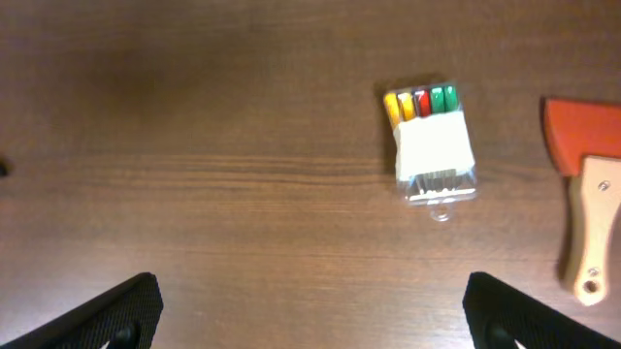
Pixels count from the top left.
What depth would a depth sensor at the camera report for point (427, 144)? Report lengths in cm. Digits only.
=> 27.9
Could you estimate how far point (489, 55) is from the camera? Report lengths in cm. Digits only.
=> 31.4
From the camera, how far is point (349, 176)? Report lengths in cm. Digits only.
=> 32.1
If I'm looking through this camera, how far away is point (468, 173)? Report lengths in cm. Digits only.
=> 27.5
